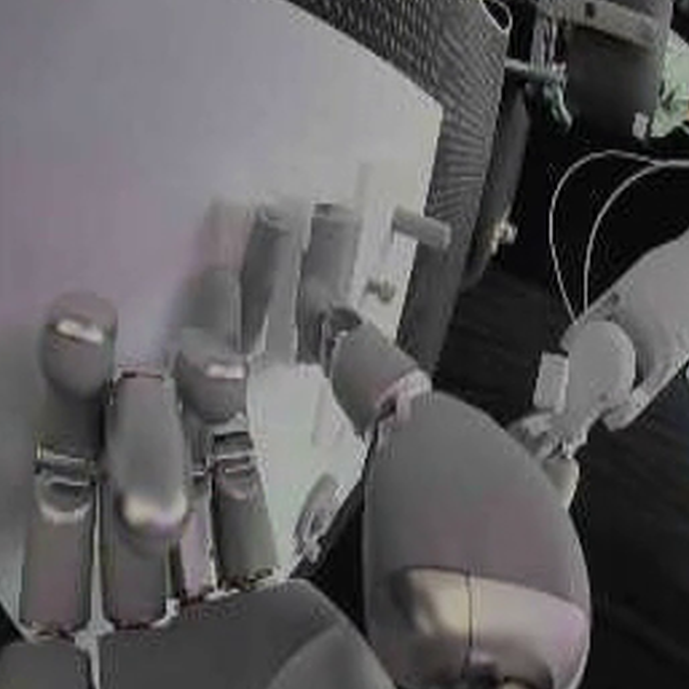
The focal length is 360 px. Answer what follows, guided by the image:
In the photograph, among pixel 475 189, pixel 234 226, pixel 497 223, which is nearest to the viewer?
pixel 234 226

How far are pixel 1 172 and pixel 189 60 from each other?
6.4cm

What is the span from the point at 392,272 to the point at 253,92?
212 mm

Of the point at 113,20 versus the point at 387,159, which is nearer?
the point at 113,20

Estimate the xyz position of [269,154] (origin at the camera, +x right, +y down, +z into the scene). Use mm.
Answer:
(-29, -64, 141)

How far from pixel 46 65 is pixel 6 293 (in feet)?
0.16

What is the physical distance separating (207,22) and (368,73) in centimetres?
11.8

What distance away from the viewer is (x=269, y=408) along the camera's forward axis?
20.4cm

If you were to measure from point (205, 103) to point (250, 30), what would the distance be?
31mm

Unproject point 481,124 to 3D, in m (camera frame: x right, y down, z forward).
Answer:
(0.215, -0.267, 0.504)

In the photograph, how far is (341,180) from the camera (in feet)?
0.65

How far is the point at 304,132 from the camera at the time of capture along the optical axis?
0.16 metres

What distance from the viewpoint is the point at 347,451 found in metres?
0.38

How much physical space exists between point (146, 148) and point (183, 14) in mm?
37

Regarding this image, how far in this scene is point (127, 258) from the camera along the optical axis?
0.10 m

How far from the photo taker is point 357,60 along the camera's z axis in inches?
6.99

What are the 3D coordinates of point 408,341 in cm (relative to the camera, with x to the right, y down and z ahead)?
(8.5, -0.3, 47.5)

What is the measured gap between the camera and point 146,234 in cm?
10.2

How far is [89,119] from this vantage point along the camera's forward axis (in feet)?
0.24

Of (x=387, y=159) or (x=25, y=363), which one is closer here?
(x=25, y=363)

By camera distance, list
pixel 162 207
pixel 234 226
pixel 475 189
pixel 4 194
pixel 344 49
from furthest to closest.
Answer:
1. pixel 475 189
2. pixel 344 49
3. pixel 234 226
4. pixel 162 207
5. pixel 4 194

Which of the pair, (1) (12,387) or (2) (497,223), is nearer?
(1) (12,387)

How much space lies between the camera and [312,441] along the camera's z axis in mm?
278
